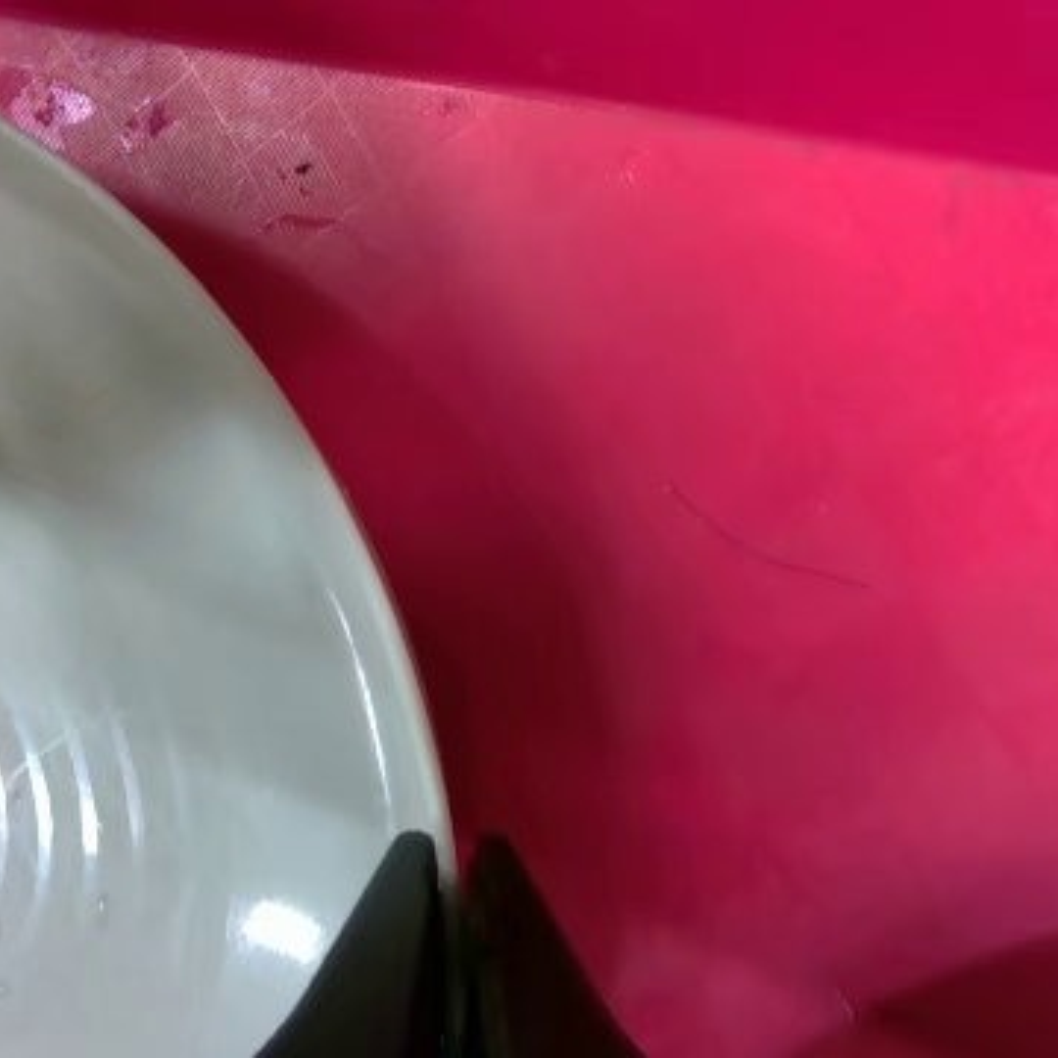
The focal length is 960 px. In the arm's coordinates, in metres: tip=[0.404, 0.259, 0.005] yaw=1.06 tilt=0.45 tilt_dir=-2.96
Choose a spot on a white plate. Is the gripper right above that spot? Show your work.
White plate: at (39, 642)
Spot straight below the gripper: (481, 832)
Offset right in the image ≈ -0.057 m
Offset up in the image ≈ 0.018 m
Image right, in the arm's axes = (cos(yaw), sin(yaw)) = (cos(1.06), sin(1.06)) = (0.489, 0.872)
Image up, in the arm's axes = (-sin(yaw), cos(yaw)) = (-0.872, 0.489)
Move = offset right * image right + offset up * image up = -0.057 * (0.489, 0.872) + 0.018 * (-0.872, 0.489) = (-0.044, -0.041) m
New position = tip + move = (0.404, 0.259) + (-0.044, -0.041) = (0.360, 0.218) m
Length of the move = sqrt((-0.044)^2 + (-0.041)^2) = 0.060 m
Lined up (within 0.02 m)? 0.060 >= 0.02, so no
